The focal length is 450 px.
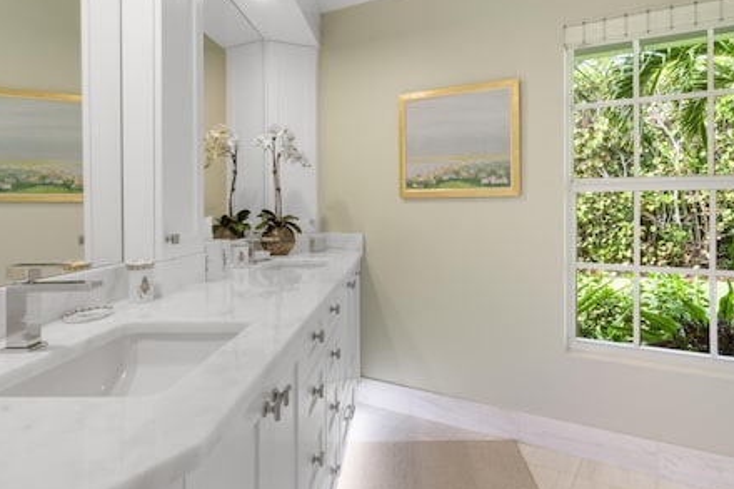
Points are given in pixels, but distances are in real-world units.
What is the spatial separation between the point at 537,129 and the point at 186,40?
5.49 ft

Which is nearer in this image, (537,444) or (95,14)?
(95,14)

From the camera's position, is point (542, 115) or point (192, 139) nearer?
point (192, 139)

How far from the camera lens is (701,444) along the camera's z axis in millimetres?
1933

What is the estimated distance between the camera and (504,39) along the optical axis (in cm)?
230

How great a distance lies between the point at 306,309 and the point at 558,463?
1.66 meters

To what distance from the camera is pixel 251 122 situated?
269cm

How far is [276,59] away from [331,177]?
2.63 ft

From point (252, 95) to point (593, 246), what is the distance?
2.12 metres

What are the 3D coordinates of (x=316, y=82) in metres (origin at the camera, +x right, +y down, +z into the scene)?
(-0.32, -1.07, 2.88)

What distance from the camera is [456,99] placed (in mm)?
2461

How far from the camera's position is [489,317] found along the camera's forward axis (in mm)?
2450

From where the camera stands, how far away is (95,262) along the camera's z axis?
1.42m

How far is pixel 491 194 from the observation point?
2.39m

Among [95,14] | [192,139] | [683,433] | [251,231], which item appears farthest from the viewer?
[251,231]

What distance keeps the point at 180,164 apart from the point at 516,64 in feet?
5.69

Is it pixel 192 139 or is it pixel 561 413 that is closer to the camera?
pixel 192 139

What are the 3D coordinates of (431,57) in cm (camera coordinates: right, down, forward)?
(38, -110, 253)

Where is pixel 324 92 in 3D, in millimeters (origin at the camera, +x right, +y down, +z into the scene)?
(-271, -1004, 2883)

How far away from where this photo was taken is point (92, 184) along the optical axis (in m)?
1.41

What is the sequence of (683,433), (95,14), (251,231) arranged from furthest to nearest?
(251,231), (683,433), (95,14)

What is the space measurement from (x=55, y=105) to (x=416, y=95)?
1.82 meters

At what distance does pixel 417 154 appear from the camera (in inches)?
103
